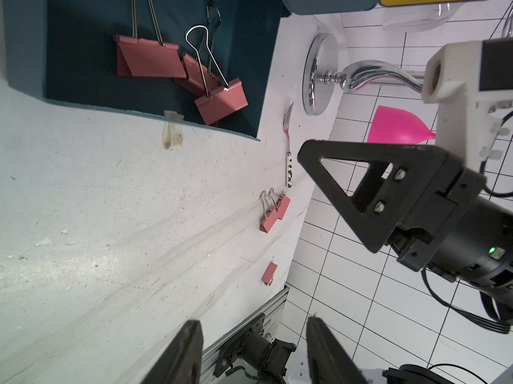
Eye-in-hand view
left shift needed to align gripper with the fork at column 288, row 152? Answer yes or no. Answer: No
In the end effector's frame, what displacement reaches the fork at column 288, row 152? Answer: Right: 3.5 inches, down: 1.7 inches, forward: 16.1 inches
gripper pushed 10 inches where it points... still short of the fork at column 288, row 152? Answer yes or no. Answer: Yes
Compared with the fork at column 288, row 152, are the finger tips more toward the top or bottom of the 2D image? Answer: Bottom
